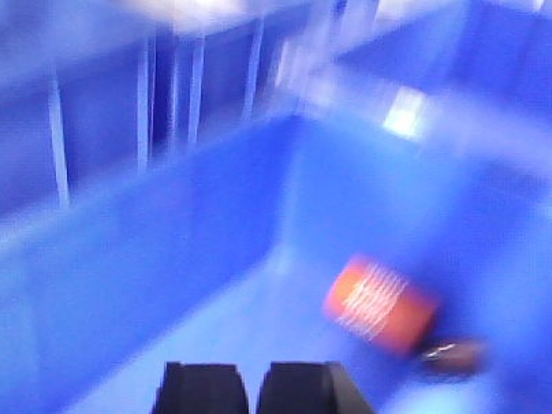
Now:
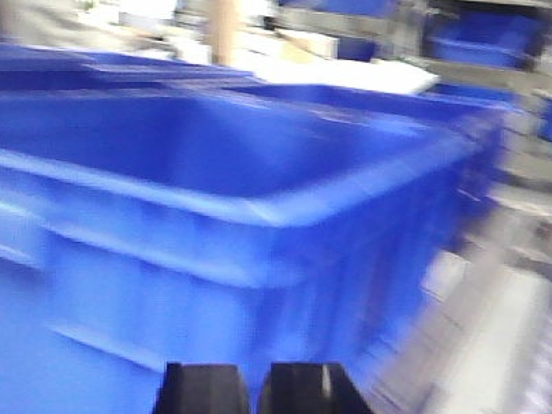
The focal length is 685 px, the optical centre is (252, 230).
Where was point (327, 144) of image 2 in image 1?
[498, 230]
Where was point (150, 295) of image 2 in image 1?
out of view
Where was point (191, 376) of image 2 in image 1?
on the gripper
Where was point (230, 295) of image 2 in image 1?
out of view
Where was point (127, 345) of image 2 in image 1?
out of view
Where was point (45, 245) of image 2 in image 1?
out of view
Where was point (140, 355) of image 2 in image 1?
out of view
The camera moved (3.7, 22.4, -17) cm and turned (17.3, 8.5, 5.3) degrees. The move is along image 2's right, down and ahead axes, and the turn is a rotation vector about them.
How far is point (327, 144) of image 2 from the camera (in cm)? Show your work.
In image 1: (498, 230)
Lens distortion: small
Without the rotation = (498, 230) rotated by (-17.3, -8.5, -5.3) degrees = (404, 420)
Parallax in y = 420 − 144 = 276 px
Pixels from centre = 420 − 230 = 190 px
Depth = (focal length × move down − pixels from centre × move ahead) / parallax = (685 × 22.4 − 190 × (-17)) / 276 = (15344 − (-3230)) / 276 = 18574 / 276 = 67.3 cm
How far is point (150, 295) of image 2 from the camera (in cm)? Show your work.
In image 1: out of view, so can't triangulate
Depth by eye ≈ 28.5 cm
